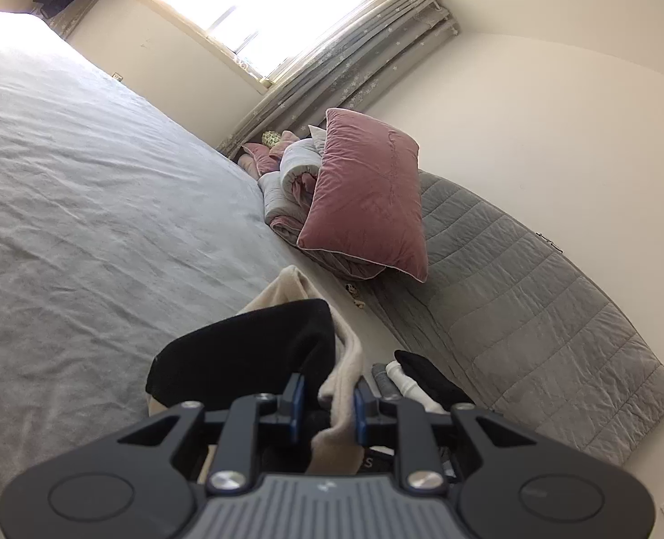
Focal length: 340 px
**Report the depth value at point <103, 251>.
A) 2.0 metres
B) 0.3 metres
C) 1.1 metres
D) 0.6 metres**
B

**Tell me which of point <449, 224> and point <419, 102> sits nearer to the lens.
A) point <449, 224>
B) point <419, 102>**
A

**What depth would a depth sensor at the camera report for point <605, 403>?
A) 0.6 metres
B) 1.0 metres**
A

